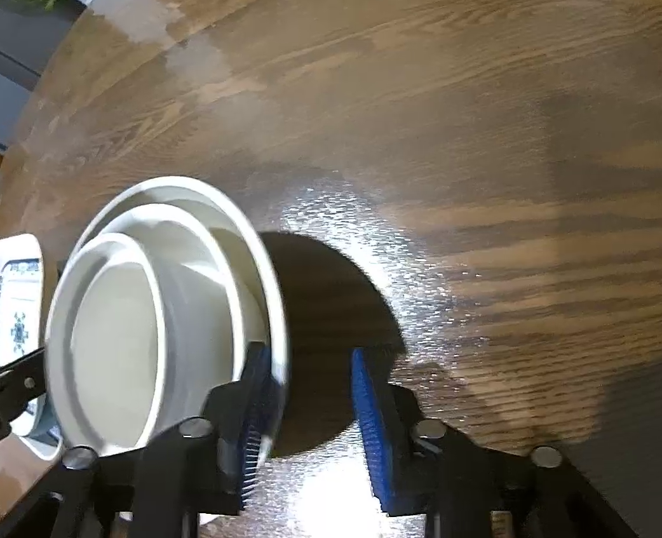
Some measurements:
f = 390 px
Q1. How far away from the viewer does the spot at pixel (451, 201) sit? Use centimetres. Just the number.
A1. 15.6

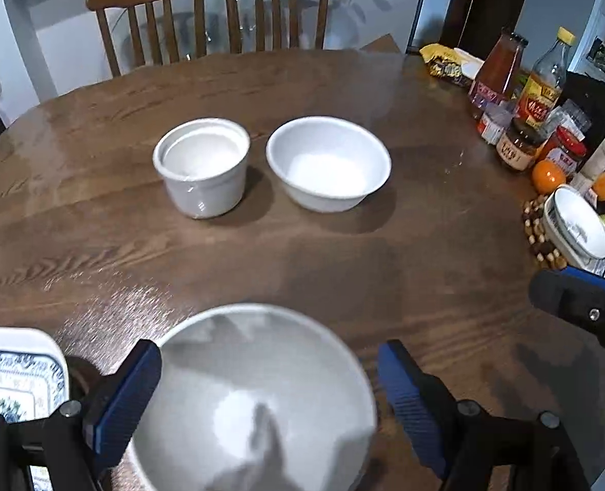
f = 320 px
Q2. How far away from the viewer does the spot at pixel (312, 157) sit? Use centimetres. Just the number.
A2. 33.5

